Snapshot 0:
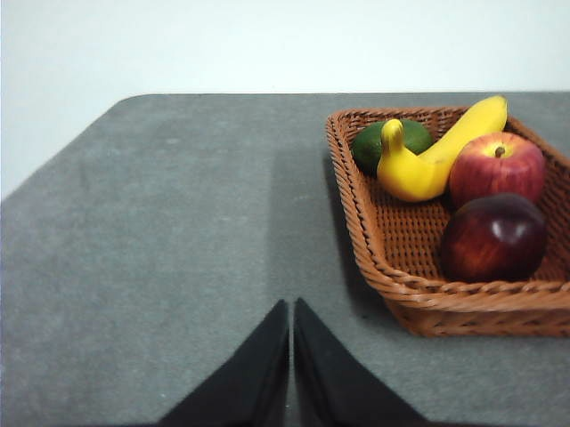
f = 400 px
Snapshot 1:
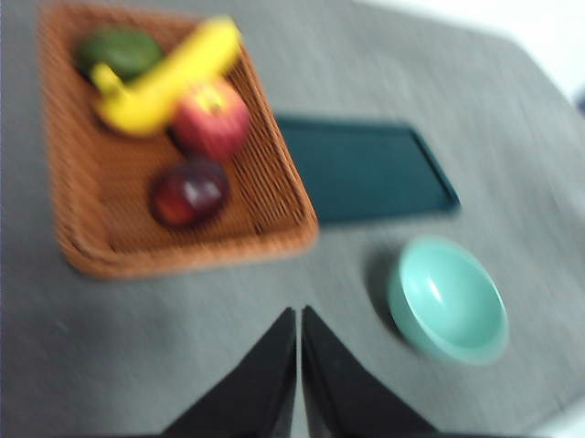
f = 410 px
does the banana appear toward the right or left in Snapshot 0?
Right.

